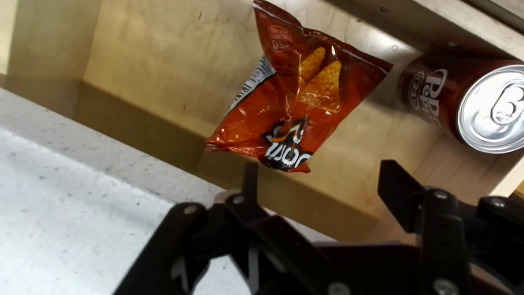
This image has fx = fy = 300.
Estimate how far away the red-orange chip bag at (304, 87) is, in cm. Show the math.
Physical span ~ 11.4 cm
Opposite edges: (277, 169), (323, 33)
Span in pixels = sqrt((323 - 277)**2 + (169 - 33)**2) = 144 px
Distance = focal length * physical span / span in pixels = 300 * 11.4 / 144 = 23.8 cm
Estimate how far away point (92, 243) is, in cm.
17.2
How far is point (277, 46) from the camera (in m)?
0.21
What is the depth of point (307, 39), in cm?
21.8
